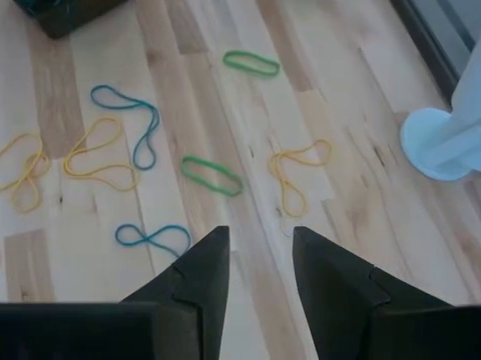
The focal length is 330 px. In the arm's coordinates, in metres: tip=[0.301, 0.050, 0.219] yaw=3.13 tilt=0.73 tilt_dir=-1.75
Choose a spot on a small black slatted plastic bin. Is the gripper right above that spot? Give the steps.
Small black slatted plastic bin: at (60, 15)
Where the gripper would land: (208, 281)
Error right in the picture ≈ -0.184 m
Error up in the picture ≈ 0.295 m
Picture right, in the arm's axes = (cos(yaw), sin(yaw)) = (cos(3.13), sin(3.13)) = (-1.000, 0.012)
Picture up, in the arm's axes = (-sin(yaw), cos(yaw)) = (-0.012, -1.000)
Move = error right · picture right + error up · picture up = -0.184 · (-1.000, 0.012) + 0.295 · (-0.012, -1.000) = (0.180, -0.297) m
Target = tip + move = (0.301, 0.050) + (0.180, -0.297) = (0.481, -0.247) m
Length of the move = √(0.180² + (-0.297)²) = 0.347 m
Lined up (within 0.02 m)? 0.347 ≥ 0.02, so no
